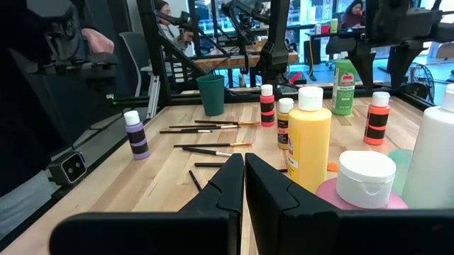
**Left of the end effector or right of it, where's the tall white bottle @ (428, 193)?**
Right.

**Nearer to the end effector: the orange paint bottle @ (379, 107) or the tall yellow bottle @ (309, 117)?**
The tall yellow bottle.

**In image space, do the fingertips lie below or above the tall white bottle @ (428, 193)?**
Above.

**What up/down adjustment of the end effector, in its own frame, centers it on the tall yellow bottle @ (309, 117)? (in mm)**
Down: 25 millimeters.

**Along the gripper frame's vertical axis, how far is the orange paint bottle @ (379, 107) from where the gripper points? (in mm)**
Down: 58 millimeters.

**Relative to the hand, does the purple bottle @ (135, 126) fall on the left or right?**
Left.

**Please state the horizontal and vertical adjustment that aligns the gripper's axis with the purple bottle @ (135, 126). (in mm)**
Left: 192 millimeters, down: 104 millimeters.

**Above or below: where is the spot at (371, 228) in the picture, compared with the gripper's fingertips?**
Below.

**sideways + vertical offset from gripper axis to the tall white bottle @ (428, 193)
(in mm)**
Right: 211 millimeters, down: 101 millimeters.

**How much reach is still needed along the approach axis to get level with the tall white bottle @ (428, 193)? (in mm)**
~114 millimeters.

